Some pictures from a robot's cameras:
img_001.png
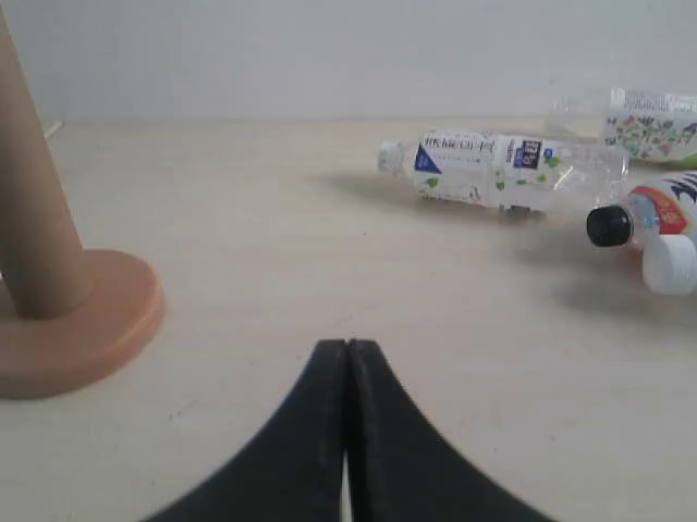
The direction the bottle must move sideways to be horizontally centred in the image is left.
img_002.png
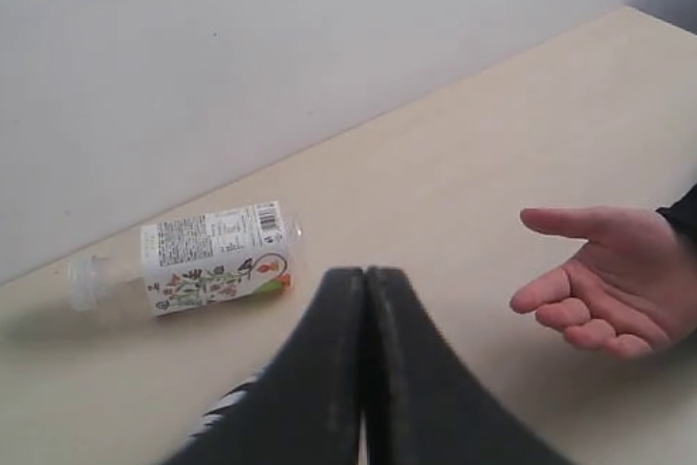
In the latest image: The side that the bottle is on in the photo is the left.
